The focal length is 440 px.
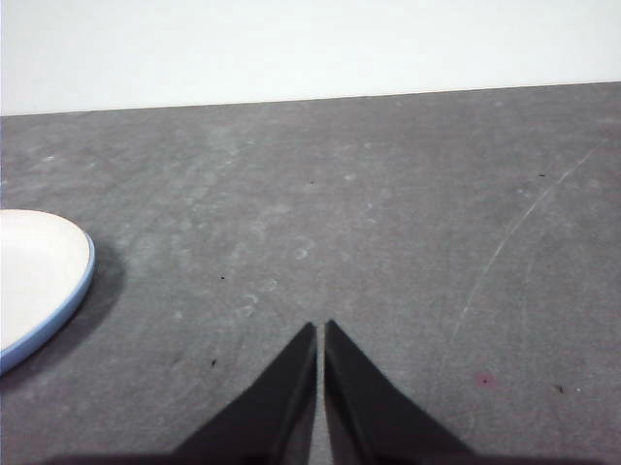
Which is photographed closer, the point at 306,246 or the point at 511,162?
the point at 306,246

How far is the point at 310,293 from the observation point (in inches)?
12.43

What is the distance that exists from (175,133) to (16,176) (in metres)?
0.203

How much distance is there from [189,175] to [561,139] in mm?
423

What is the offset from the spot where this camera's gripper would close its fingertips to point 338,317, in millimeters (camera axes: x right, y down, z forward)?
(12, 28, 170)

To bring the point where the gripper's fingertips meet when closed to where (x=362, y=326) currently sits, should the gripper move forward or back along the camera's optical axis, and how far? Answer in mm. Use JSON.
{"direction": "forward", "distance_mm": 161}

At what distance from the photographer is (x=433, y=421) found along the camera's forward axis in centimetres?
7.4

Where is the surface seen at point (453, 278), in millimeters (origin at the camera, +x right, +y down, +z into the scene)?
(98, 34, 317)

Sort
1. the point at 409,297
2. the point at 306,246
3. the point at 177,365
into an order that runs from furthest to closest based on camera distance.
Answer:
the point at 306,246 > the point at 409,297 > the point at 177,365

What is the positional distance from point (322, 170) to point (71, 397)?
0.318m

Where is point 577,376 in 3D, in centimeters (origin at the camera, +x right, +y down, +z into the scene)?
(14.2, 8.0, 24.1)

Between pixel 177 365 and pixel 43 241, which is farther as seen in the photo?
pixel 43 241

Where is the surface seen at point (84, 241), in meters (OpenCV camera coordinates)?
(-0.184, 0.008, 0.347)

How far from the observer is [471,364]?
253mm

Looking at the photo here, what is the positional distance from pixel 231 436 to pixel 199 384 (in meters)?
0.202

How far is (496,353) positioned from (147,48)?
665 mm

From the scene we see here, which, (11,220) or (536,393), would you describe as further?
(11,220)

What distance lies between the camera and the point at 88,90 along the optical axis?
0.729 metres

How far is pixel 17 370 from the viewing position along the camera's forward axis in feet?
0.912

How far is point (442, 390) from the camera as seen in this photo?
0.241 metres

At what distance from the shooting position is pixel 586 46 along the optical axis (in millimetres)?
626

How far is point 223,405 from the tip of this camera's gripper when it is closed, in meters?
0.148

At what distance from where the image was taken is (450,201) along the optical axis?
0.405 metres

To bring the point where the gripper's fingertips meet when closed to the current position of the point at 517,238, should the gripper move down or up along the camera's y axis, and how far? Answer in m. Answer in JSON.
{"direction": "up", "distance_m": 0.024}

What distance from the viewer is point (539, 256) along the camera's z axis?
32.9 cm

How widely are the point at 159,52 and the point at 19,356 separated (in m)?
0.552

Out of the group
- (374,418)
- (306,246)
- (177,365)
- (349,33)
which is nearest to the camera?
(374,418)
